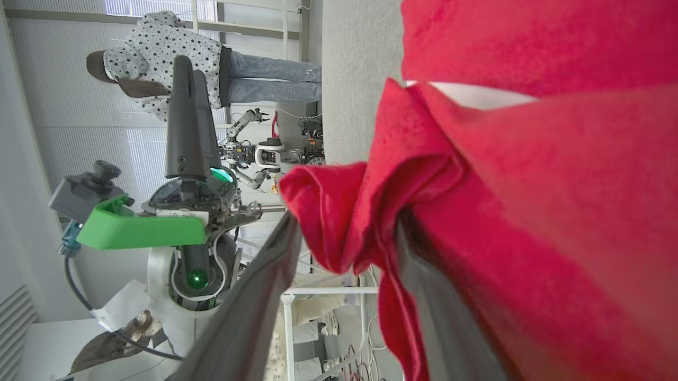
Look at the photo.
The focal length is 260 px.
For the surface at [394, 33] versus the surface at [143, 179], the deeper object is the surface at [143, 179].
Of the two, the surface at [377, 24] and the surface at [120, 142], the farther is the surface at [120, 142].
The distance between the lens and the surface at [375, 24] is 0.20 meters.
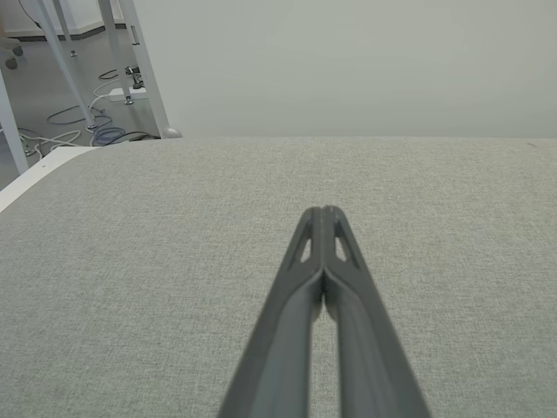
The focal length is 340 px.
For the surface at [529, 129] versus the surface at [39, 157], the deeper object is the surface at [39, 157].
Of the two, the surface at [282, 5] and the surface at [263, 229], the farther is the surface at [282, 5].
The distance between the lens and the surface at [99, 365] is 0.23 meters.
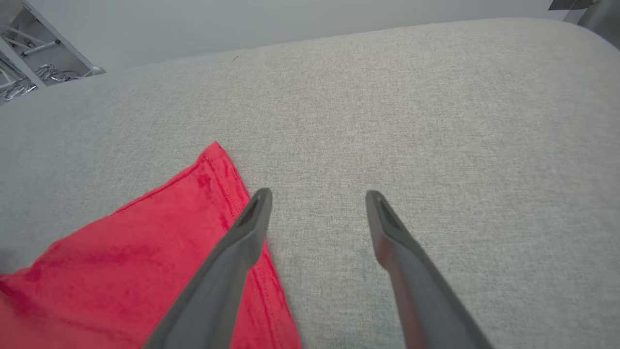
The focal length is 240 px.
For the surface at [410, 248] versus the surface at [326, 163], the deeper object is the surface at [326, 163].
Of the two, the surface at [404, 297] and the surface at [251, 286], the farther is the surface at [251, 286].
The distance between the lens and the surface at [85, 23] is 0.57 meters.
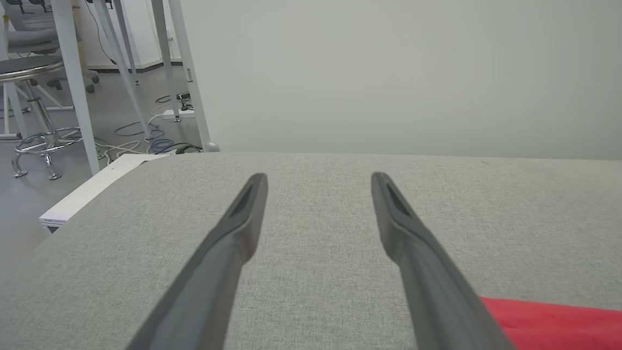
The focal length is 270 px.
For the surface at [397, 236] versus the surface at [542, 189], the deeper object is the surface at [542, 189].
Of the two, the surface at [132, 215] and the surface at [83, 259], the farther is the surface at [132, 215].
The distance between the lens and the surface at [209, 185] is 0.40 meters.
